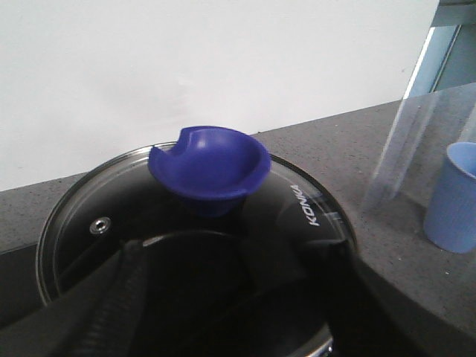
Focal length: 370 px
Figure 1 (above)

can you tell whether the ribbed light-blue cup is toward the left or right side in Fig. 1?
right
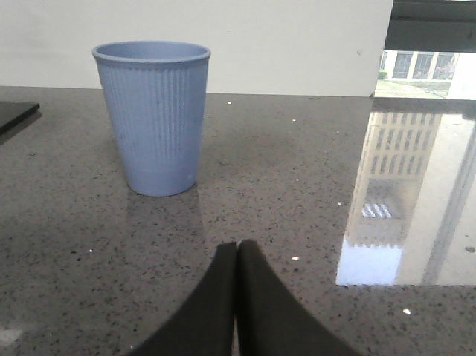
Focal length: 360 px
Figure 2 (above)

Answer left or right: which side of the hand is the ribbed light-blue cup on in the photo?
left
